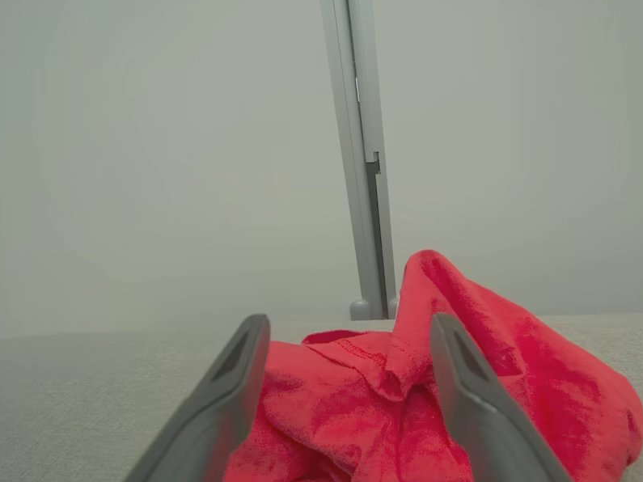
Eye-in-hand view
| the point at [473, 136] observed depth | 62.1cm |
| the point at [591, 118] observed depth | 57.2cm |
| the point at [587, 284] observed depth | 63.8cm |
